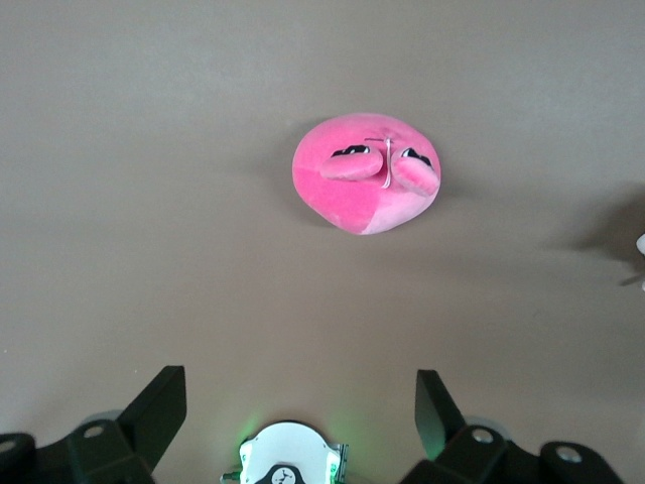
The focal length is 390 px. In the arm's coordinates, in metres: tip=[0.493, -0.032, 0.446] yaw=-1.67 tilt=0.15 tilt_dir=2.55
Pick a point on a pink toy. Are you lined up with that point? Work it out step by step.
Pink toy: pixel (366, 170)
Going straight down, the gripper lands at: (338, 225)
Offset right in the image: about 0.035 m
Offset up in the image: about 0.085 m
Image right, in the arm's axes = (cos(yaw), sin(yaw)) = (cos(-1.67), sin(-1.67)) = (-0.099, -0.995)
Image up, in the arm's axes = (-sin(yaw), cos(yaw)) = (0.995, -0.099)
Move = offset right * image right + offset up * image up = 0.035 * (-0.099, -0.995) + 0.085 * (0.995, -0.099) = (0.081, -0.043) m
Target = tip + move = (0.493, -0.032) + (0.081, -0.043) = (0.574, -0.075) m
Length of the move = sqrt(0.081^2 + (-0.043)^2) = 0.092 m
Lined up (within 0.02 m)? 0.092 >= 0.02, so no
